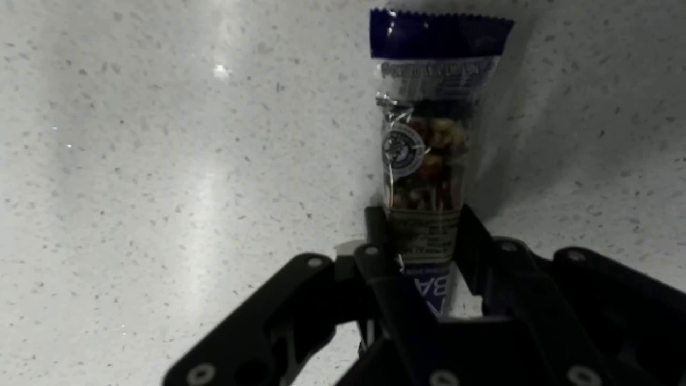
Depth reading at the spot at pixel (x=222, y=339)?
Its depth is about 0.088m.
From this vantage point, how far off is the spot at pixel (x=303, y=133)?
It's about 0.158m away.
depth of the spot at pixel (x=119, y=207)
It's about 0.178m away.
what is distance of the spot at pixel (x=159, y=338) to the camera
Somewhere near 0.214m.
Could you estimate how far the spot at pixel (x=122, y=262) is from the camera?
0.192m or so.
